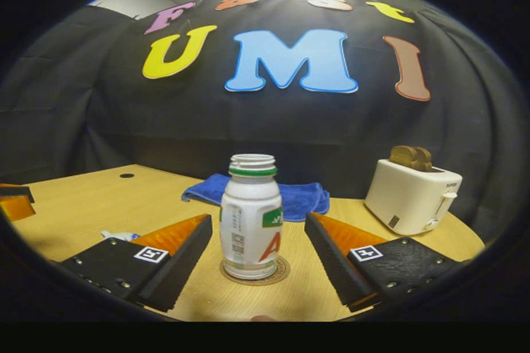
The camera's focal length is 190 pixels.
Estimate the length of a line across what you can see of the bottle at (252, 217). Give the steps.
Physical size ≈ 5.8 cm
Edges: (220, 217), (283, 217)
Apparent size = 283 − 220 = 63 px
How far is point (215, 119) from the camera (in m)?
0.528
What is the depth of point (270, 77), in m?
0.458
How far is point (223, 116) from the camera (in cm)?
51.8
